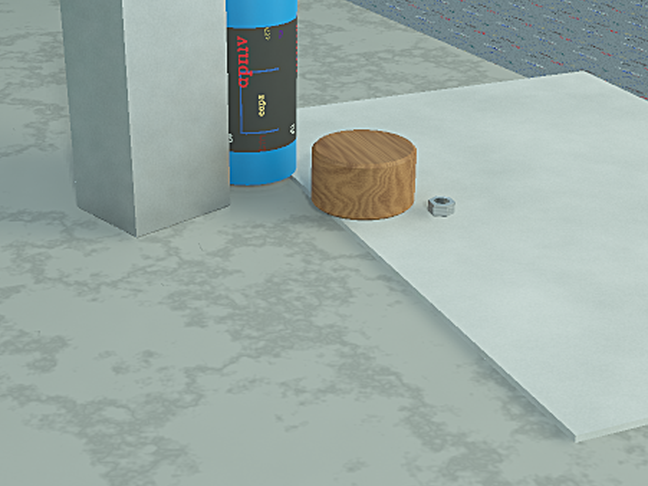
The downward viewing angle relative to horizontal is 25°.
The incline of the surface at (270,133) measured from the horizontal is 90°.
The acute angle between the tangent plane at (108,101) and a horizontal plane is 90°.
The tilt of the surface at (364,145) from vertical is 90°.
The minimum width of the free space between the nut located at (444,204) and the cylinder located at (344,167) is 0.7 cm.
